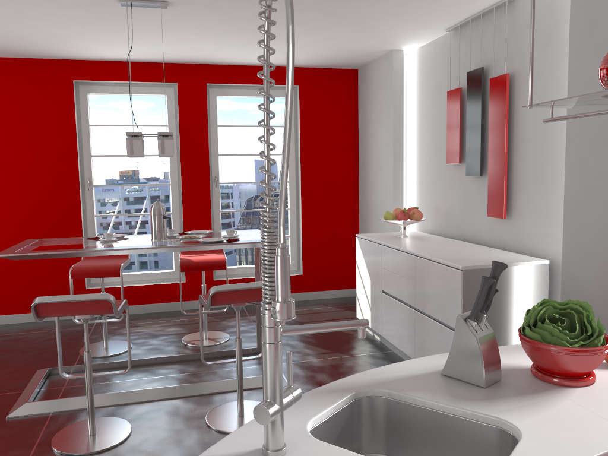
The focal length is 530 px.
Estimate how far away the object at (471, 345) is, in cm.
143.0
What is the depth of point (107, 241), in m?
3.634
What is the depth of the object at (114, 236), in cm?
385.0
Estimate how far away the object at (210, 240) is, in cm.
352.3
